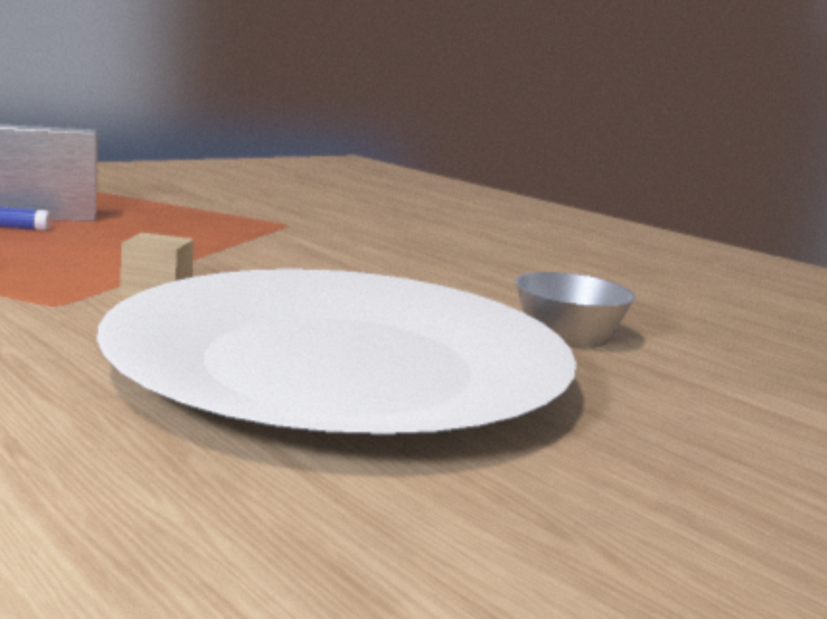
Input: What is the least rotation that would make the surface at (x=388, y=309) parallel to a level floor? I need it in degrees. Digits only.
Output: 18
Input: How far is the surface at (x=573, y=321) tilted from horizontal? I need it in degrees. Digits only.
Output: 69
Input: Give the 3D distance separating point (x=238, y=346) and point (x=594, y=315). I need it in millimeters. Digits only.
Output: 216
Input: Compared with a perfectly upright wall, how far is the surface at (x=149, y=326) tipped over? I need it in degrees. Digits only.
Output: 71
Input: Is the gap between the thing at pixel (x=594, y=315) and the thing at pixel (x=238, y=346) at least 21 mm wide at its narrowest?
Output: No
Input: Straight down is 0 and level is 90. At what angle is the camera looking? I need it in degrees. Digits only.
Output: 73
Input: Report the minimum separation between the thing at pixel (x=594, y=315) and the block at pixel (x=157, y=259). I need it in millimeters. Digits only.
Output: 217
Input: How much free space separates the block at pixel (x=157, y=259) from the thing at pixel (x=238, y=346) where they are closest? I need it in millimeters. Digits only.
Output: 18
